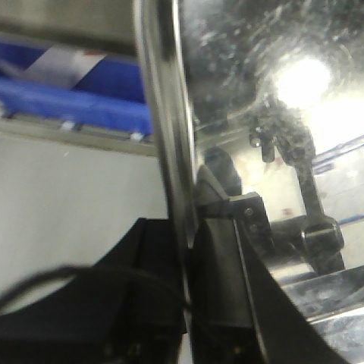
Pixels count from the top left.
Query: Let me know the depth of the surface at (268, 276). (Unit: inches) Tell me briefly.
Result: The surface at (268, 276) sits about 3.4 inches away.
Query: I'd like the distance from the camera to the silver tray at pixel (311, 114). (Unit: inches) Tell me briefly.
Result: Roughly 5.8 inches.
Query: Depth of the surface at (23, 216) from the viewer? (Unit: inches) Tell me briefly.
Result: Its depth is about 41.5 inches.
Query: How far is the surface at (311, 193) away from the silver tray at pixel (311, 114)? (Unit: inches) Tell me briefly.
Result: Looks like 1.3 inches.
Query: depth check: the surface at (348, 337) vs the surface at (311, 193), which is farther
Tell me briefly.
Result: the surface at (348, 337)
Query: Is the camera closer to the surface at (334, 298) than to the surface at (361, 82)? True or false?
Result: False.
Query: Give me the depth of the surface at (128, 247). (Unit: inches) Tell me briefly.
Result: Roughly 3.9 inches from the viewpoint.
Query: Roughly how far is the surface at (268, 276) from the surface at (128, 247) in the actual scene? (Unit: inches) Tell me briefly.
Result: Roughly 1.4 inches.
